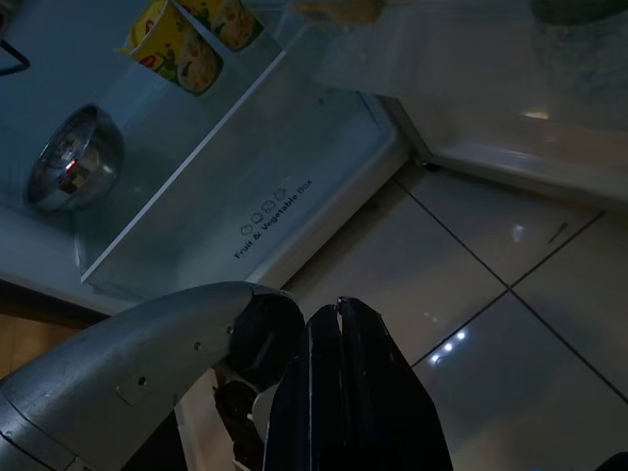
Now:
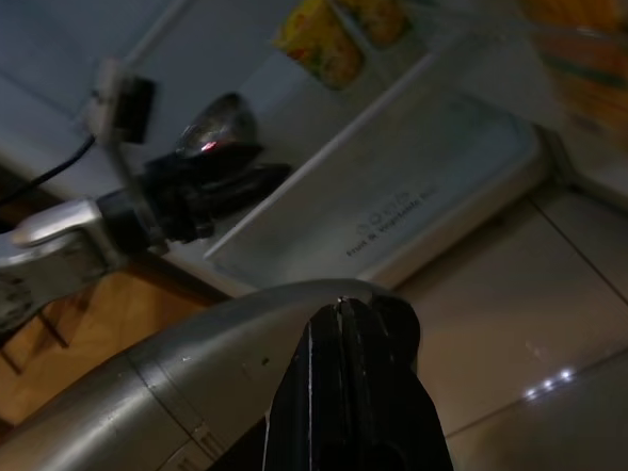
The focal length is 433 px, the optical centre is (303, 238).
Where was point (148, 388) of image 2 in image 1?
[2, 435]
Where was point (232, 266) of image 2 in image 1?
[115, 286]
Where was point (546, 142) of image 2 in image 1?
[401, 128]
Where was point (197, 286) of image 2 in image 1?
[77, 313]
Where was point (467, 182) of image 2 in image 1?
[339, 173]
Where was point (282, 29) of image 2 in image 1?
[131, 35]
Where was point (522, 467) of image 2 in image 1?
hidden
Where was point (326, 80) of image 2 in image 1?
[186, 85]
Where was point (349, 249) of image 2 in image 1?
[236, 252]
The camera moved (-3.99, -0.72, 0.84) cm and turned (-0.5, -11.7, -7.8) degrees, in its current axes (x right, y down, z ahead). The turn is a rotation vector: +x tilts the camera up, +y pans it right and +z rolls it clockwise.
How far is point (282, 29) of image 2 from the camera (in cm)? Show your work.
Same point in image 1: (131, 35)
Lens distortion: small
With the camera's turn undone = (131, 35) rotated by (0.5, 11.7, 7.8) degrees = (254, 26)
Parallax in x = 254 − 282 = -28 px
Pixels from centre = 254 − 303 = -49 px
Depth = (focal length × move right − pixels from centre × move ahead) / parallax = (433 × (-3.99) − (-49) × 0.84) / (-28) = (-1727.67 − (-41.16)) / (-28) = -1686.51 / (-28) = 60.2 cm
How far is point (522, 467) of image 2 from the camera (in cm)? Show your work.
Same point in image 1: hidden, so can't triangulate
Depth by eye ≈ 51.3 cm
